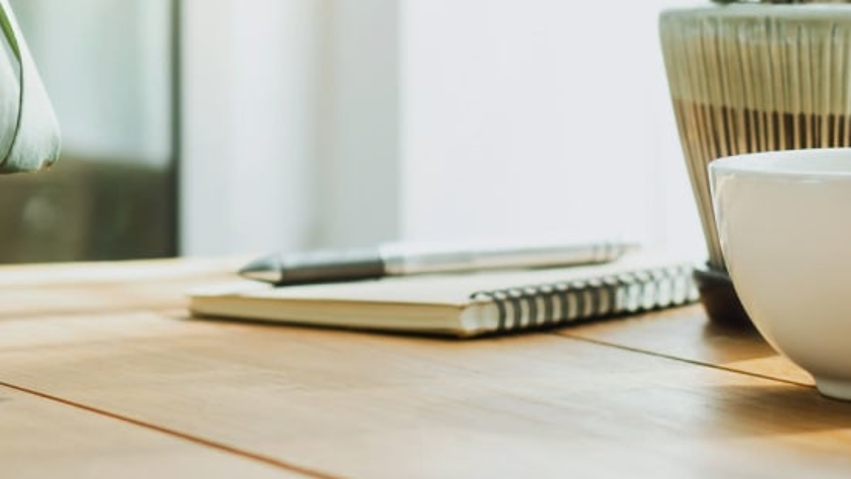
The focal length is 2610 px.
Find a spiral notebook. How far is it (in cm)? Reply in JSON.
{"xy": [462, 298], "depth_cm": 77.3}
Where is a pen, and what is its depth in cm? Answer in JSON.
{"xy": [423, 261], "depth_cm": 85.9}
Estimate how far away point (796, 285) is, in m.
0.667
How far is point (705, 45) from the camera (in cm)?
79.9
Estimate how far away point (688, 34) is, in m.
0.805
